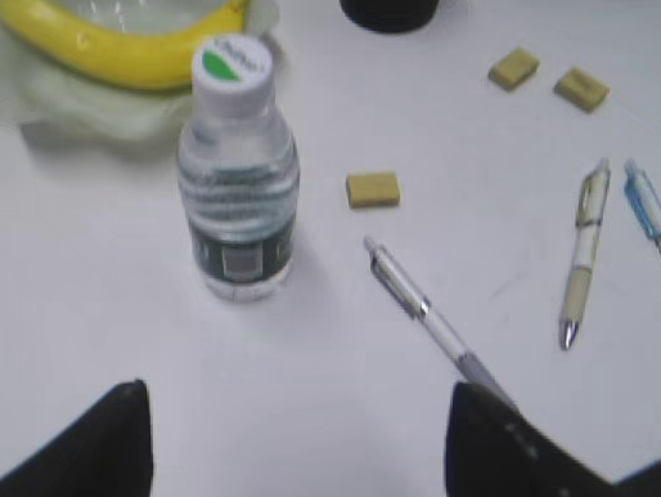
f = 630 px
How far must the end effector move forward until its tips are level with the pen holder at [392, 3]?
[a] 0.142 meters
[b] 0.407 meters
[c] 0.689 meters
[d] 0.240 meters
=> b
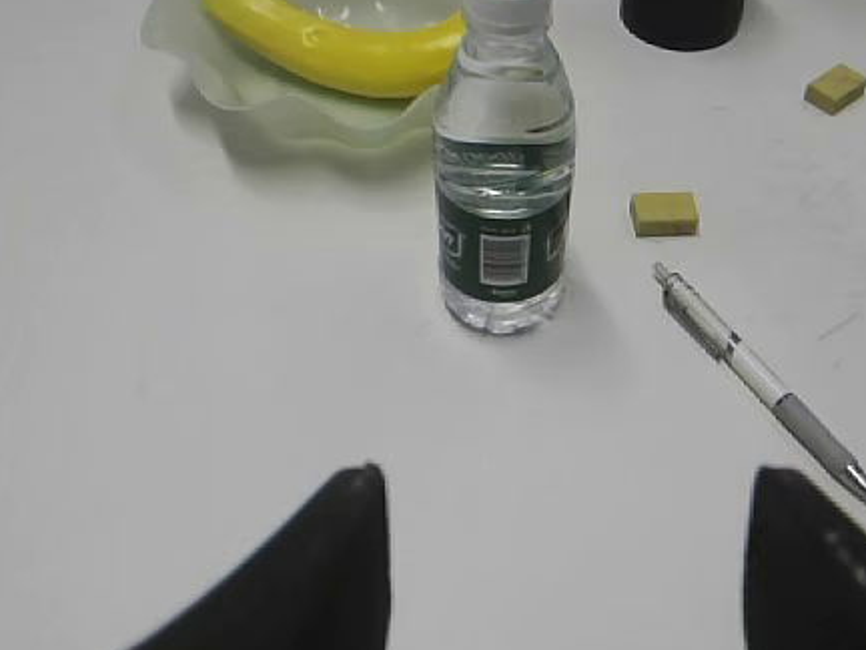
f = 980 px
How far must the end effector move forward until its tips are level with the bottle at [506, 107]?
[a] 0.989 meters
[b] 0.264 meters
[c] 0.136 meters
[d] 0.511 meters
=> b
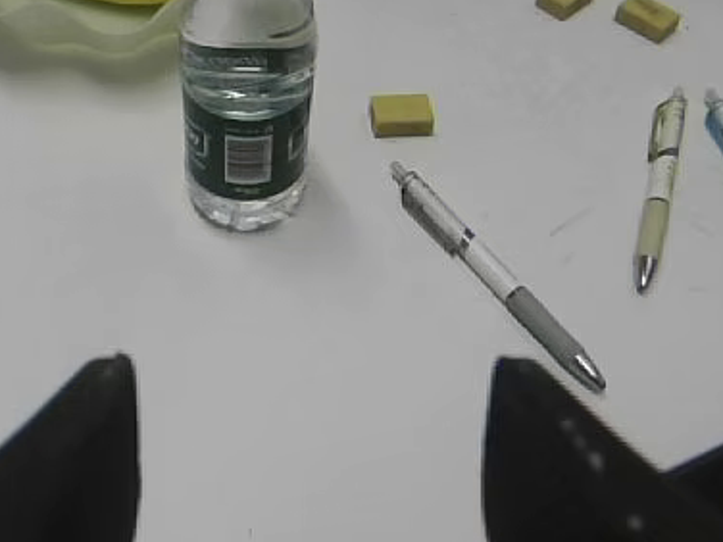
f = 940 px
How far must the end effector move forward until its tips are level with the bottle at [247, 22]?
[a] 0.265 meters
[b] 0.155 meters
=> a
